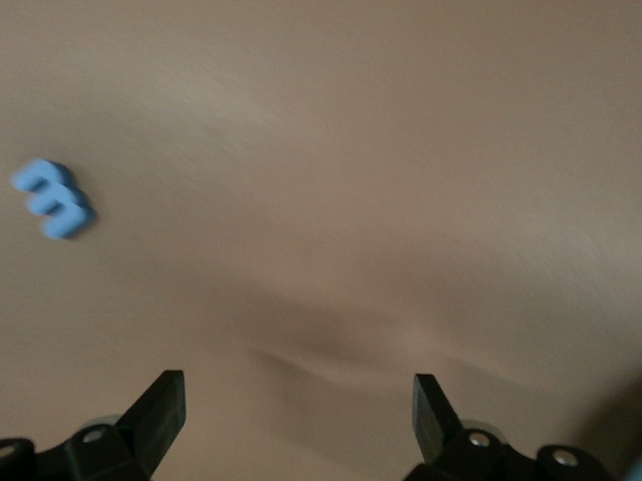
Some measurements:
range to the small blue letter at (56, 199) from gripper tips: 15.0 cm
